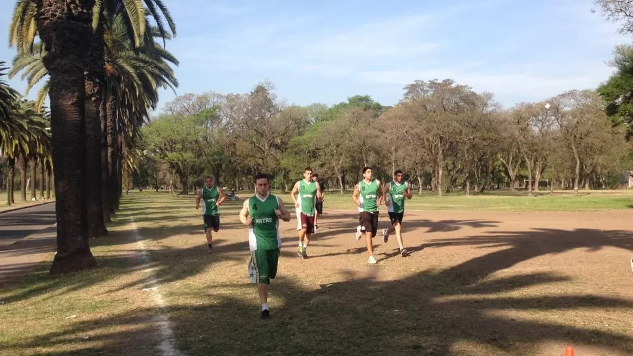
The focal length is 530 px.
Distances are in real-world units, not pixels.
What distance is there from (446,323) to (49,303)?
216 inches

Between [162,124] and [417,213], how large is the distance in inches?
1809

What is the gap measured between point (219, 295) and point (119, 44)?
21692 mm

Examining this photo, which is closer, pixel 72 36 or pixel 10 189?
pixel 72 36

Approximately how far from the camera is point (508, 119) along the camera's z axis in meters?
58.6

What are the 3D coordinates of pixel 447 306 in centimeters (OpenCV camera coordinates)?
(159, 156, 650)

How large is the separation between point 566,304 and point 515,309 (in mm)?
707

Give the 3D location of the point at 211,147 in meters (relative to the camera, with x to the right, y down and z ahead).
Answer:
(-13.65, -3.97, 69.19)

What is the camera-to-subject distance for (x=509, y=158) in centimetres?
6862

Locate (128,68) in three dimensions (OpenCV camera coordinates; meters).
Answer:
(-8.78, -5.08, 24.91)

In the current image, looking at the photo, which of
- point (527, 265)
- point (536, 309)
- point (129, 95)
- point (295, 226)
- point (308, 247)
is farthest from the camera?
point (129, 95)

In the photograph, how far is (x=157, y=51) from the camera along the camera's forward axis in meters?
31.2

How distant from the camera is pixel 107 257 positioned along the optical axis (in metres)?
12.1

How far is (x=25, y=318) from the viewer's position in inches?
264

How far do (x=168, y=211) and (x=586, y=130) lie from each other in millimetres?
41536

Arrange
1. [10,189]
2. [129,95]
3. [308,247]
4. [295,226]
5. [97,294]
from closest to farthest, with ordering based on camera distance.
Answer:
[97,294], [308,247], [295,226], [129,95], [10,189]

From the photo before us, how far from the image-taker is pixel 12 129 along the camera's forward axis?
32531 mm

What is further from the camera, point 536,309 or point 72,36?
point 72,36

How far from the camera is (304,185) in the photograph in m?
12.6

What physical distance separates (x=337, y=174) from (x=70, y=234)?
5637cm

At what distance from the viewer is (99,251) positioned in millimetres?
13102

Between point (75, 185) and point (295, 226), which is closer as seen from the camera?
point (75, 185)

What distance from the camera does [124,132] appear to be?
1534 inches
